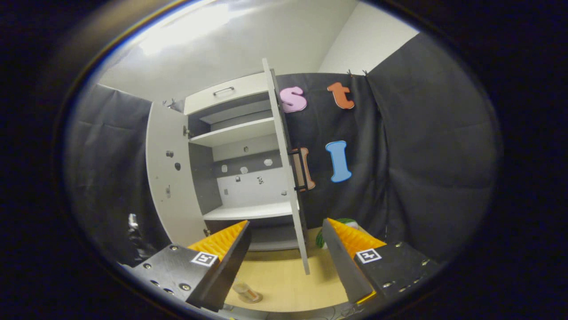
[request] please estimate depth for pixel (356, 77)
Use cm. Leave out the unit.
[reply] 90.8
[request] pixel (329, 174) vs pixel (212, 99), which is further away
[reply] pixel (329, 174)
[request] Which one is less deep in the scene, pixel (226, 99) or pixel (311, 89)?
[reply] pixel (226, 99)
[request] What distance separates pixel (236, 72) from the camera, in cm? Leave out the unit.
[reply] 172.0
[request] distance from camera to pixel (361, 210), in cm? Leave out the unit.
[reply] 94.4
